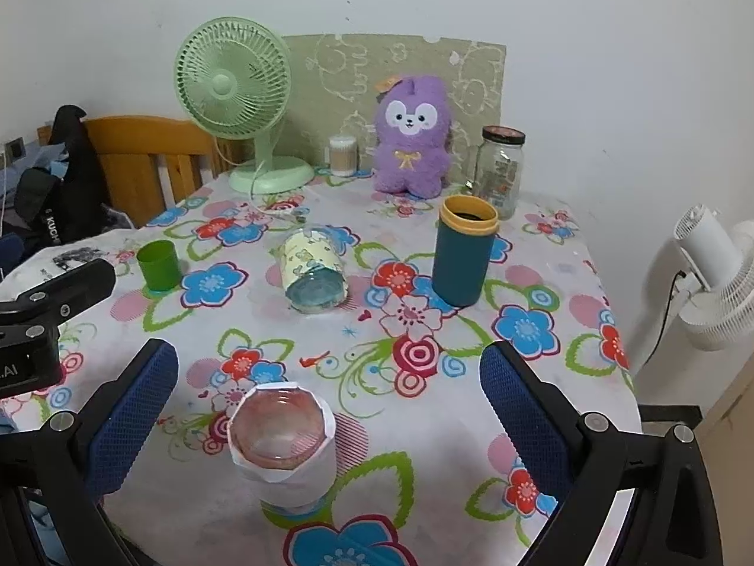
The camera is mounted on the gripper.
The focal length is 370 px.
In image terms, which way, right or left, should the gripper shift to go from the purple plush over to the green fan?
left
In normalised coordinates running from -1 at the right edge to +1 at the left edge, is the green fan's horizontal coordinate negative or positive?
positive
